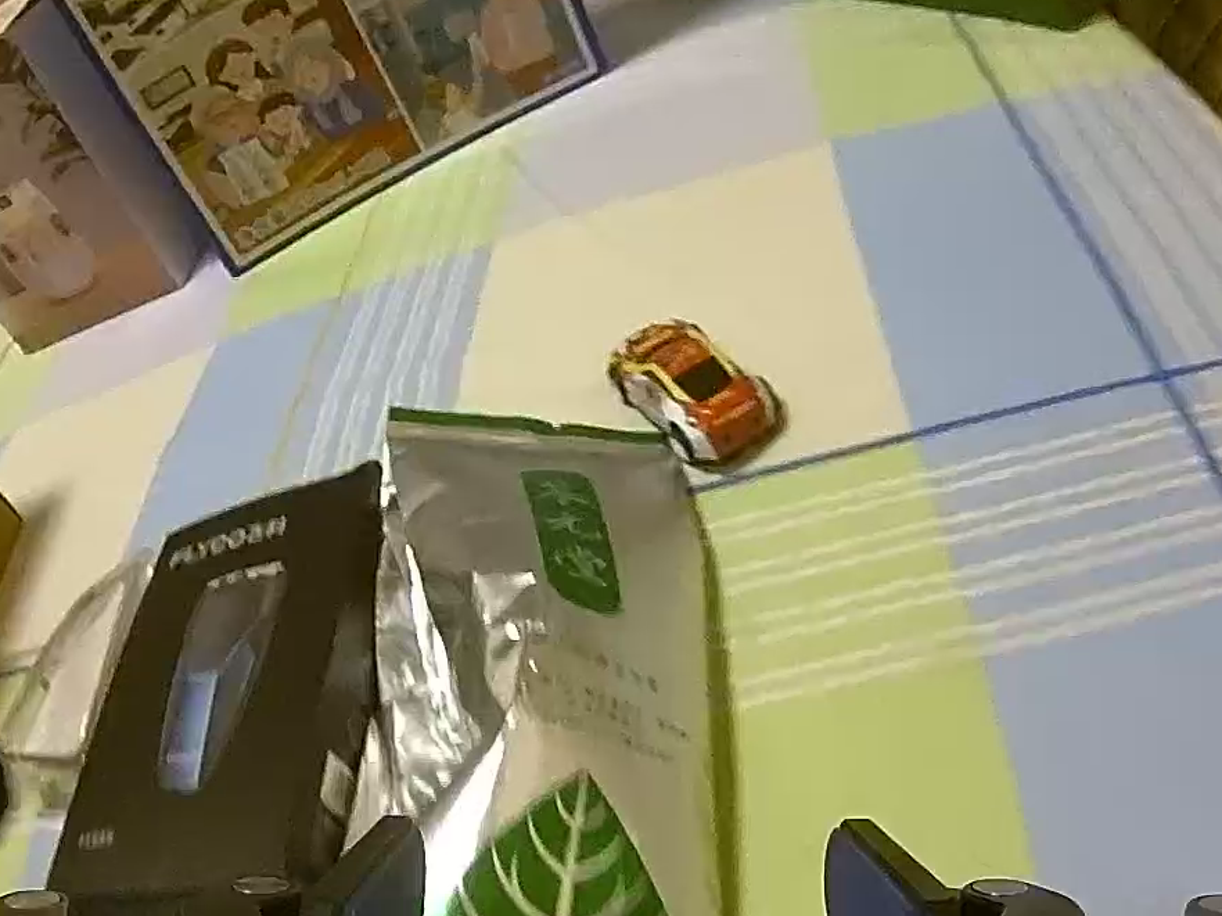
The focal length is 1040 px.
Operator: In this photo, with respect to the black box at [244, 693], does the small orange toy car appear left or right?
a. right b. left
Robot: a. right
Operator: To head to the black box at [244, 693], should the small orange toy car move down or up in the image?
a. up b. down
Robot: b. down
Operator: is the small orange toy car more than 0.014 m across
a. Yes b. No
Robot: a. Yes
